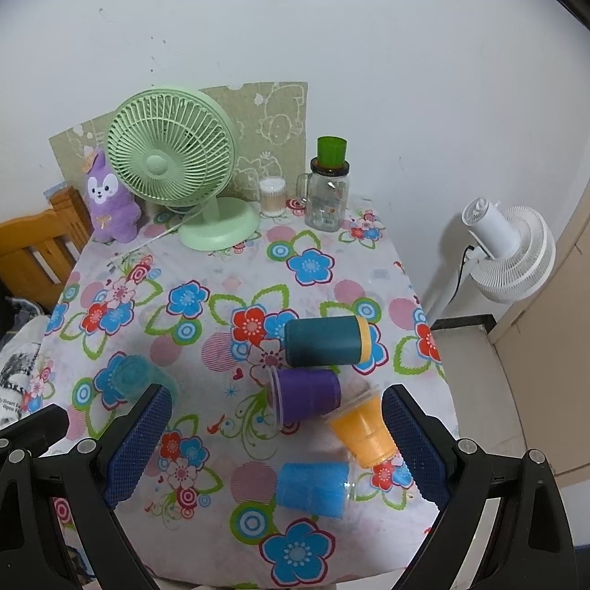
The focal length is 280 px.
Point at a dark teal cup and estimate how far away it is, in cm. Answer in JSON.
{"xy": [326, 341], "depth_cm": 34.3}
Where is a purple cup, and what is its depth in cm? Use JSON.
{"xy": [306, 396], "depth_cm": 29.3}
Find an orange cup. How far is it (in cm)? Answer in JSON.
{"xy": [362, 431], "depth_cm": 27.3}
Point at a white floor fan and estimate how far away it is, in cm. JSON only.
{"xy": [505, 249], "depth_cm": 51.2}
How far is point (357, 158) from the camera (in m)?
0.555
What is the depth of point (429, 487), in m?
0.068
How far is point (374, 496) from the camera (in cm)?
26.8
